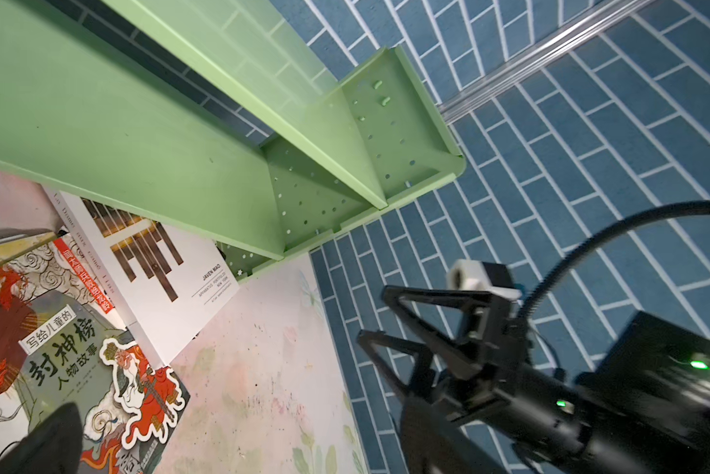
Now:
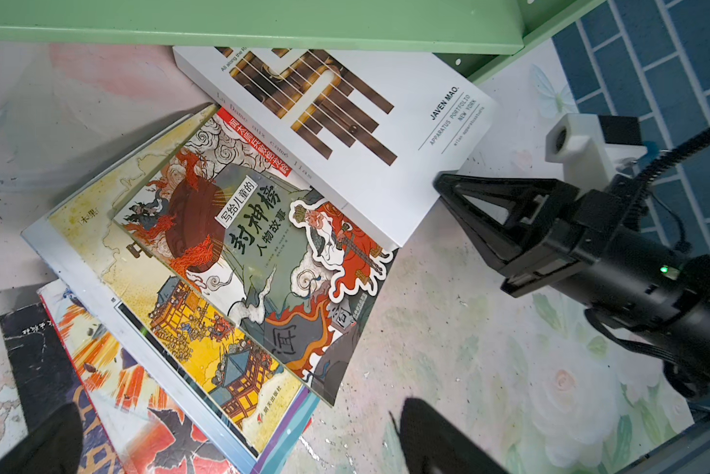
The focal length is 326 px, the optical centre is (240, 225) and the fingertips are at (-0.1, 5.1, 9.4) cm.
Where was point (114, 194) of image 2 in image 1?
out of view
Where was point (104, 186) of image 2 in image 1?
out of view
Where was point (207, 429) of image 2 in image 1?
out of view
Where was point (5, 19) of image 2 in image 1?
out of view
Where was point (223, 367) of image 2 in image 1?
out of view
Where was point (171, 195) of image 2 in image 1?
out of view
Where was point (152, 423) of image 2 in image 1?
out of view
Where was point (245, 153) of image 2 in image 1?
[72, 284]
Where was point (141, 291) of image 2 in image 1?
out of view
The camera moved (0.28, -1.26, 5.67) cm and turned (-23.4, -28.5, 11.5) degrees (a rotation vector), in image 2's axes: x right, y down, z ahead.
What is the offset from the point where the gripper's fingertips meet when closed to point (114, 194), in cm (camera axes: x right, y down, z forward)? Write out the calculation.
Same point in image 1: out of view, so can't triangulate
Estimated depth: about 26.1 cm
Right of the camera: about -10.0 cm
Down from the camera: about -2.3 cm
Offset = (right, down, depth) - fingertips = (-10.0, -2.3, 26.1) - (-0.1, 5.1, 9.4) = (-9.9, -7.4, 16.7) cm
Would closing now pinch that exact spot? no
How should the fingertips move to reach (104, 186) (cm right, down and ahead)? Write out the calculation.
Same point in image 1: out of view, so can't triangulate
Estimated depth: about 25.9 cm
Right of the camera: about -10.8 cm
Down from the camera: about -2.9 cm
Offset = (right, down, depth) - fingertips = (-10.8, -2.9, 25.9) - (-0.1, 5.1, 9.4) = (-10.7, -8.0, 16.5) cm
Would closing now pinch that exact spot? no
